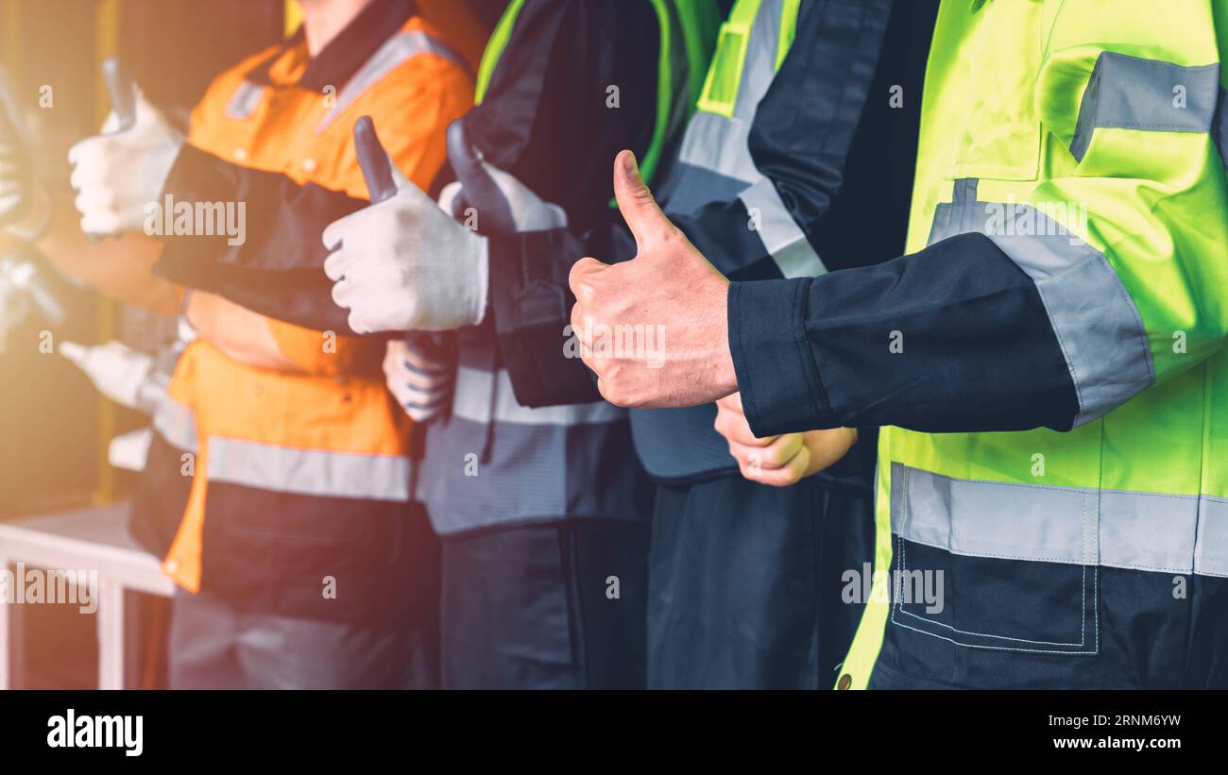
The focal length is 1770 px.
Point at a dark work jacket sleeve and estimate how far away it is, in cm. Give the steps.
Pixel: (903, 347)
Edges: (731, 347), (1057, 345)
Span in the image = sqrt((1057 - 731)^2 + (347 - 345)^2) = 326 px
Real span ≈ 18.6 cm
Depth = focal length * real span / span in the image = 1770 * 18.6 / 326 = 101.0 cm
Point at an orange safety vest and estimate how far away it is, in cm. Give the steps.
Pixel: (340, 381)
Edges: (271, 593), (429, 4)
Span in the image = sqrt((429 - 271)^2 + (593 - 4)^2) = 610 px
Real span ≈ 58.3 cm
Depth = focal length * real span / span in the image = 1770 * 58.3 / 610 = 169.2 cm
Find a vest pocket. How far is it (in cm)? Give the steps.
Pixel: (996, 564)
Edges: (893, 528), (1097, 598)
Span in the image = sqrt((1097 - 893)^2 + (598 - 528)^2) = 216 px
Real span ≈ 13.4 cm
Depth = focal length * real span / span in the image = 1770 * 13.4 / 216 = 109.8 cm
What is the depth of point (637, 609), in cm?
160.8
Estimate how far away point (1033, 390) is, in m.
0.989
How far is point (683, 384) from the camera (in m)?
1.073
